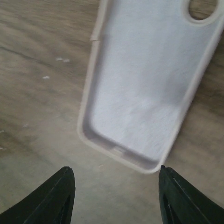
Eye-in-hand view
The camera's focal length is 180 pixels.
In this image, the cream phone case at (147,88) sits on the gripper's right.
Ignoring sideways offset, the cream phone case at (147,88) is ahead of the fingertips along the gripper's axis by 5.6 cm.
